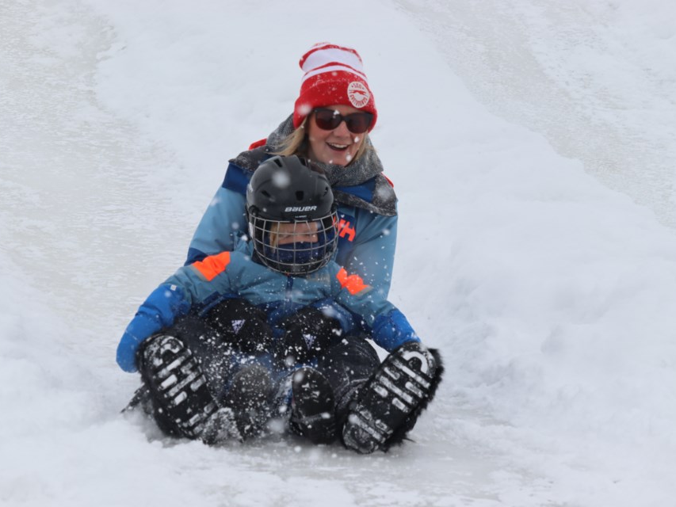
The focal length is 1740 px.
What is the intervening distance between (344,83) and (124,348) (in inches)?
93.3

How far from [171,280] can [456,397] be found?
1.79m

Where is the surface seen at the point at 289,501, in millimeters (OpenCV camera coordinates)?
(-141, 723, 5075)

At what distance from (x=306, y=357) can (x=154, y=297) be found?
27.5 inches

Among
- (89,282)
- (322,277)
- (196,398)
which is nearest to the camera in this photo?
(196,398)

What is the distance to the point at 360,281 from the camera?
7340mm

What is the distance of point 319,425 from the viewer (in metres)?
6.20

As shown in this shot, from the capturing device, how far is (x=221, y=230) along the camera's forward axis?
804cm

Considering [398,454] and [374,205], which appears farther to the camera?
[374,205]

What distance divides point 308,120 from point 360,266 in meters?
0.75

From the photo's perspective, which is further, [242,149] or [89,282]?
[242,149]

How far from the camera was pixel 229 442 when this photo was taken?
244 inches

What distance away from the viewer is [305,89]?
8305 millimetres

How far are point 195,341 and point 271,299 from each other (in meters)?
0.55

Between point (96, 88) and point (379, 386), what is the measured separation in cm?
1353

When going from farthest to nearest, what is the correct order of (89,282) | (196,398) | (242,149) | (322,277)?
(242,149) → (89,282) → (322,277) → (196,398)

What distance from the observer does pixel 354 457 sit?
6.20 m

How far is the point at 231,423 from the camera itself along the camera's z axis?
610 centimetres

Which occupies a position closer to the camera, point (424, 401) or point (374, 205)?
point (424, 401)

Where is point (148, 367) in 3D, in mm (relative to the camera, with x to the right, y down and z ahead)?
(-646, 391, 5951)

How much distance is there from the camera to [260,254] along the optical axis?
6993 millimetres

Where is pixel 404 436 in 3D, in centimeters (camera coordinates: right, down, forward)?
(25, 68, 645)

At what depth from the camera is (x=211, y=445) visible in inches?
238
